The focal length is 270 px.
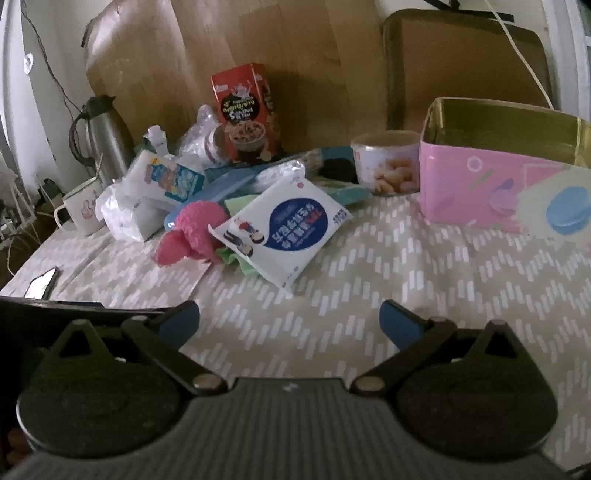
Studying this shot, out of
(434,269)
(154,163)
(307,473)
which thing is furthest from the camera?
(154,163)

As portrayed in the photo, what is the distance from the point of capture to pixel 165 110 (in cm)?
57.4

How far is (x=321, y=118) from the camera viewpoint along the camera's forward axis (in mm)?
507

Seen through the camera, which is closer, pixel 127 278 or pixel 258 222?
pixel 258 222

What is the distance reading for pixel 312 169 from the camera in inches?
12.50

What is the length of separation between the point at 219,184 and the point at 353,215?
6.46 inches

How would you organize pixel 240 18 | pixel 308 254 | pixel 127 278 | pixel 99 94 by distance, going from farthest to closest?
pixel 99 94
pixel 240 18
pixel 127 278
pixel 308 254

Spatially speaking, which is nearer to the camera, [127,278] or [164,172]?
[127,278]

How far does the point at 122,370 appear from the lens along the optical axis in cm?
5.3

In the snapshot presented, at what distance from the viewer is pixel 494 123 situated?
0.336 m

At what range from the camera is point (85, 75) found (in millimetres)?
526

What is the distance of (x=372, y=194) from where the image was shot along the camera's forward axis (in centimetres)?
27.7

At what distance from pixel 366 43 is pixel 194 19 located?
36.2cm

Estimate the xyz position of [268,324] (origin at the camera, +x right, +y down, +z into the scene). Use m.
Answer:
(-0.013, 0.056, 0.170)

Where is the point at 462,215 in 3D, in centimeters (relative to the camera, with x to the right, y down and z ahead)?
(14.5, -1.9, 19.6)

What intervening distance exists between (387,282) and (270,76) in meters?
0.475

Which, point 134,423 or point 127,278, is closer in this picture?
point 134,423

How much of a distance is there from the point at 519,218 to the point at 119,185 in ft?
1.426

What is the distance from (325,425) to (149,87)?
2.395ft

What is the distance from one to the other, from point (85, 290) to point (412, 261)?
0.331 metres

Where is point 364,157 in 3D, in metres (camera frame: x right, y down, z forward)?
(0.077, -0.082, 0.268)

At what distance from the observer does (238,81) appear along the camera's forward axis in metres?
0.403

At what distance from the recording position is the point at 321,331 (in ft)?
0.516
